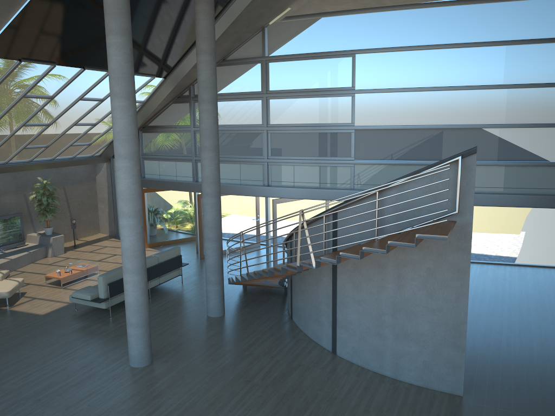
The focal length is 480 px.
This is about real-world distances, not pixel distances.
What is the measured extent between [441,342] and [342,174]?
6290 mm

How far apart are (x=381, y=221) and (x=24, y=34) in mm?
6937

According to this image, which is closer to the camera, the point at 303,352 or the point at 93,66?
the point at 303,352

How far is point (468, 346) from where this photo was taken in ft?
28.2

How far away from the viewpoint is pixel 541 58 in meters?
10.8

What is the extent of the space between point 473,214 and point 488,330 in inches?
493

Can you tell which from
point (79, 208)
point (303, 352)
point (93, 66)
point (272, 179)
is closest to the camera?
point (303, 352)

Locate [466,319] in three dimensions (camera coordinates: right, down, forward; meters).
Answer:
(2.69, 1.58, 6.83)

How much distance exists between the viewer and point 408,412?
263 inches

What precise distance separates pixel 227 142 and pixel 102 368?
7.64 metres

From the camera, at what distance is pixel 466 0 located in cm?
1097

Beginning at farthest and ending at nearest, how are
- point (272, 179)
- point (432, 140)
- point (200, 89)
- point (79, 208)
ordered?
point (79, 208)
point (272, 179)
point (432, 140)
point (200, 89)

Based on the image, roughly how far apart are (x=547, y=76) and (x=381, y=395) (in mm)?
8232

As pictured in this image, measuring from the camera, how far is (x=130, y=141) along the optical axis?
742 centimetres

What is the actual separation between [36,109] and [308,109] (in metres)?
6.60

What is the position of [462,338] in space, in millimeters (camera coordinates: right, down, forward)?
(2651, 1872, 6904)

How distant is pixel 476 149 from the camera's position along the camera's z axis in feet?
20.9

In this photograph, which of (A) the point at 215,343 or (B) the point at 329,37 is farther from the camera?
(B) the point at 329,37

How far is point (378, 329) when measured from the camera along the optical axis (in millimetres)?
7597

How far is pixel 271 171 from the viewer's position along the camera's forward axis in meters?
13.4

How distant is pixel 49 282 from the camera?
1249 centimetres

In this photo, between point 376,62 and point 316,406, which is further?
point 376,62

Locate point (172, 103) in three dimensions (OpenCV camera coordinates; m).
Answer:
(-3.24, -3.23, 14.79)
